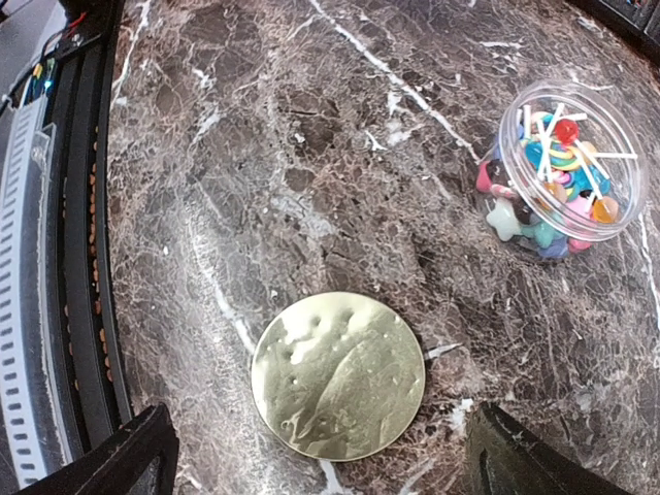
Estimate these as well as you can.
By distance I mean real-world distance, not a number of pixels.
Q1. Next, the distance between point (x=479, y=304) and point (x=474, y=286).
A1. 10 mm.

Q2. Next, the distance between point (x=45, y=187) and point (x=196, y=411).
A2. 206 mm.

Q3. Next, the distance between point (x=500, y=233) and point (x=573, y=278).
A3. 57 mm.

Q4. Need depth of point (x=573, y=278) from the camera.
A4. 169 mm.

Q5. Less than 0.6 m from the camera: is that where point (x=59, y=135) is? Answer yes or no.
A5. Yes.

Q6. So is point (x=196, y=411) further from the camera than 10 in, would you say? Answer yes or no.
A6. No.

